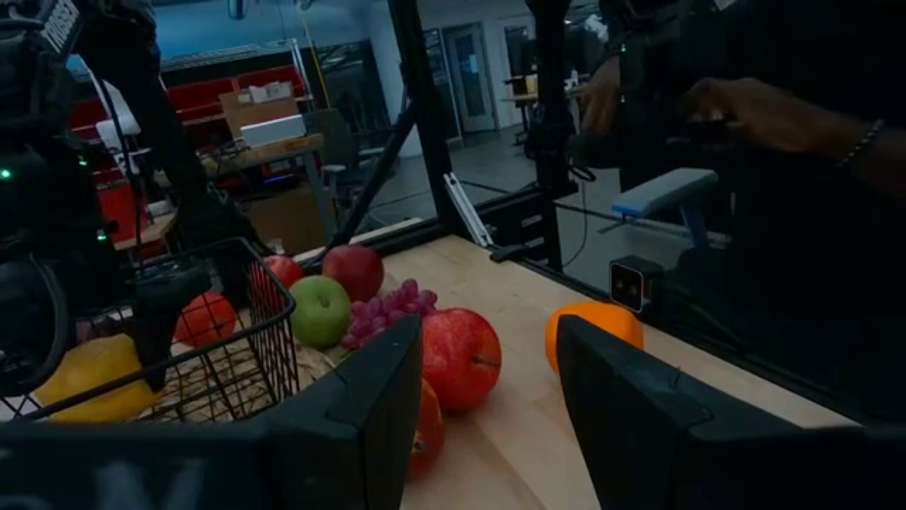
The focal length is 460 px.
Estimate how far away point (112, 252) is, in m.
0.364
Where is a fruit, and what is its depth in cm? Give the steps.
Pixel: (460, 367)
Edge pixels: (462, 309), (462, 410)
Apparent size = 410 - 309 = 101 px
Physical size ≈ 8.0 cm
Depth = focal length * physical size / apparent size = 460 * 8.0 / 101 = 36.4 cm
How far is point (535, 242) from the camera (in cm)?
89.5
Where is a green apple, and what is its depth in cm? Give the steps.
Pixel: (322, 313)
Edge pixels: (320, 276), (320, 349)
Apparent size = 349 - 276 = 73 px
Physical size ≈ 8.2 cm
Depth = focal length * physical size / apparent size = 460 * 8.2 / 73 = 51.7 cm
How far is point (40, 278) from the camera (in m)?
0.309
